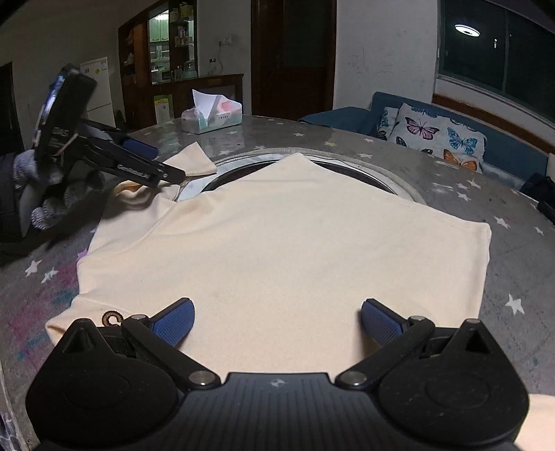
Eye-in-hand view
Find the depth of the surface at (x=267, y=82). About 2193mm.
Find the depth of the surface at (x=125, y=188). About 278mm.
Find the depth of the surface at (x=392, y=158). About 404mm.
